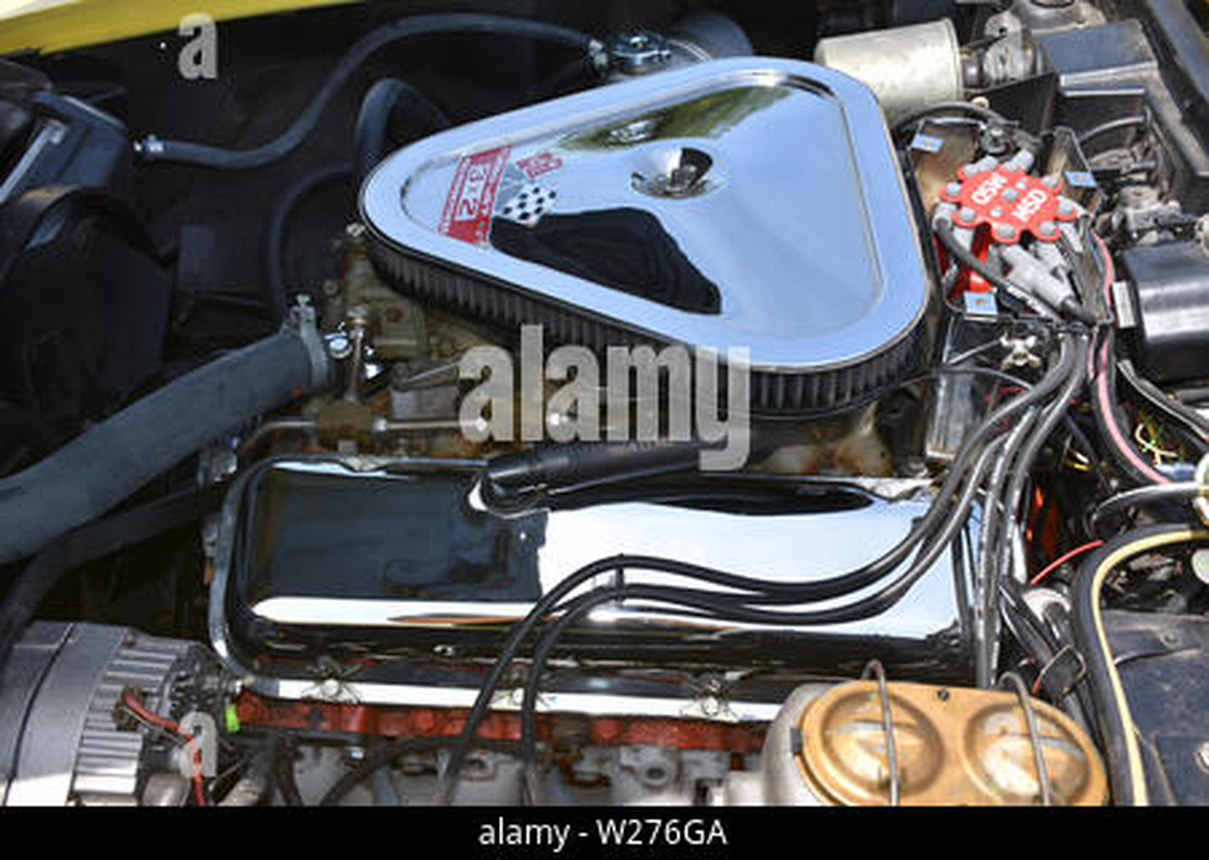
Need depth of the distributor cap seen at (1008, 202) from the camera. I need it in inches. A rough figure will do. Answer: 46 in.
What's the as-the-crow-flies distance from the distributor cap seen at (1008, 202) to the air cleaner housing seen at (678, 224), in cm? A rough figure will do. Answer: 25 cm.
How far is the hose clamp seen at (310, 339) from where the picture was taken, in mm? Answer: 1141 mm.
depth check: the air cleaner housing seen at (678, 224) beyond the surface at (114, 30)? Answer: No.
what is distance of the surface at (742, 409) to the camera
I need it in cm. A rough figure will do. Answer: 106 cm.
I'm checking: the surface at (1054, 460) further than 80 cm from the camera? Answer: Yes.
